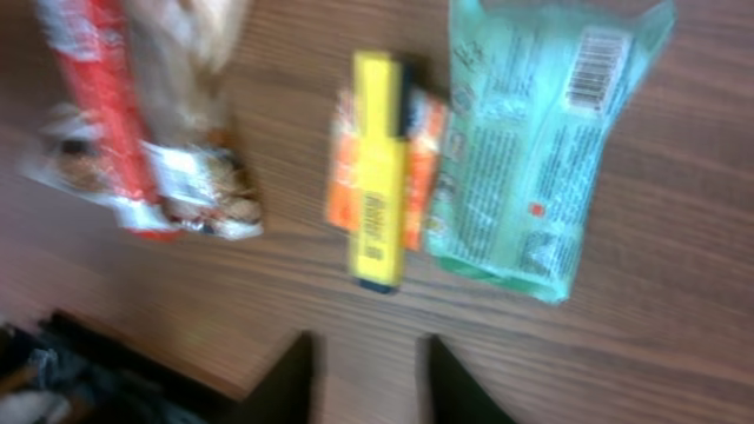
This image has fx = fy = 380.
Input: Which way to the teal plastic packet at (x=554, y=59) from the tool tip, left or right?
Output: right
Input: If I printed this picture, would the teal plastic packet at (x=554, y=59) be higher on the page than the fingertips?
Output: yes
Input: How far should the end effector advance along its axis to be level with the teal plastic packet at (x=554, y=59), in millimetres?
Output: about 87 millimetres
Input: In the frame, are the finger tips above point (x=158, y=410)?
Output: yes
